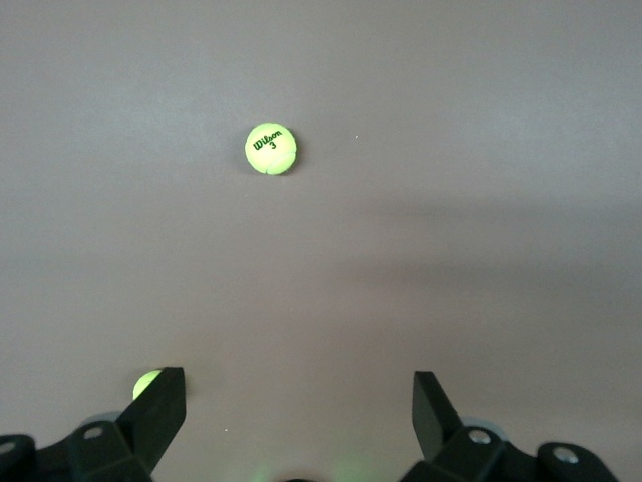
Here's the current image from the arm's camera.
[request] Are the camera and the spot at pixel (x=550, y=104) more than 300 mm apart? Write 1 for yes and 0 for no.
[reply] 1
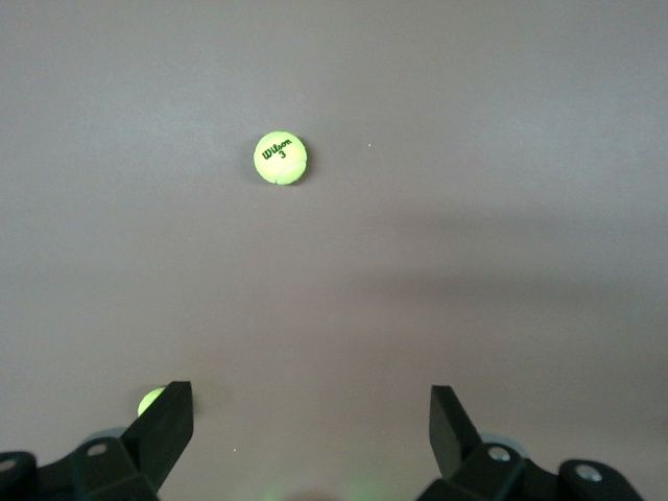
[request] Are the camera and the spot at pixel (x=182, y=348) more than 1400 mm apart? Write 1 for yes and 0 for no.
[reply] 0
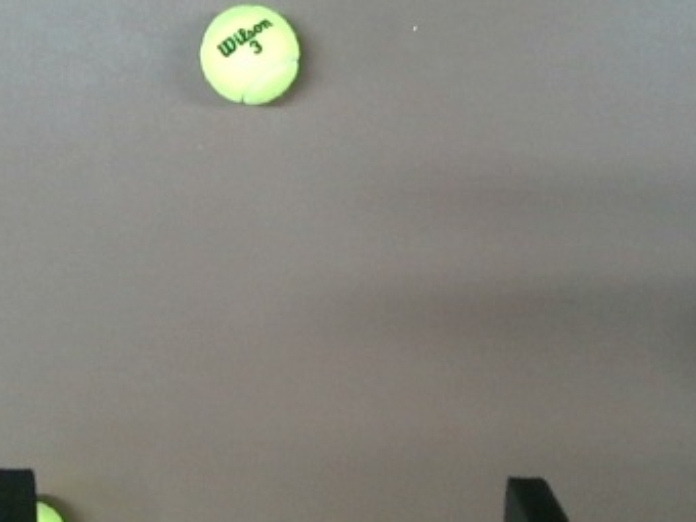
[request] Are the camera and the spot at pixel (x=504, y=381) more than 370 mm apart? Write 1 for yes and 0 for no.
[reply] 1
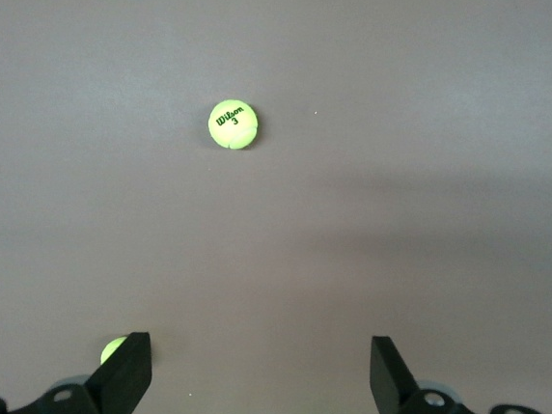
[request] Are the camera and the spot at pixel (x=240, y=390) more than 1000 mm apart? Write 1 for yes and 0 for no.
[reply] 0
